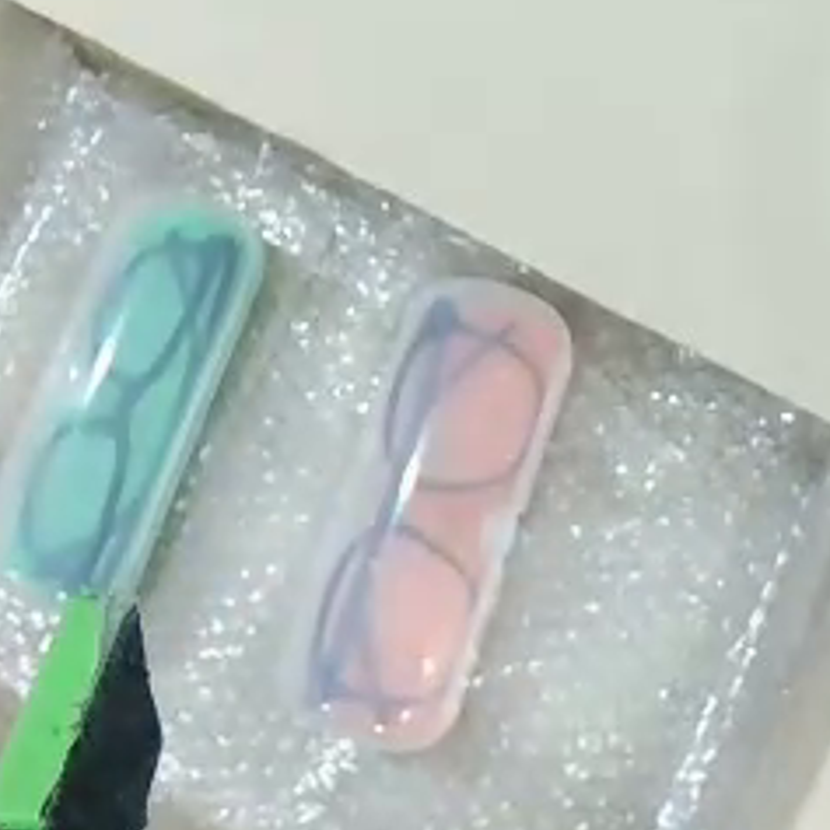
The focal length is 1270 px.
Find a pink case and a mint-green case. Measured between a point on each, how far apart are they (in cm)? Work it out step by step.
Pink case: at (443, 509), depth ~ 44.7 cm
Mint-green case: at (120, 397), depth ~ 44.8 cm
Gap in the image plane ~ 12.4 cm
Depth gap = 44.8 - 44.7 = 0.1 cm
Total distance = sqrt(gap in the image plane**2 + depth gap**2) = sqrt(12.4**2 + 0.1**2) = 12.4 cm
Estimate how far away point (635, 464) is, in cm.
44.1
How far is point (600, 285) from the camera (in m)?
0.379
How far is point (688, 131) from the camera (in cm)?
38.1
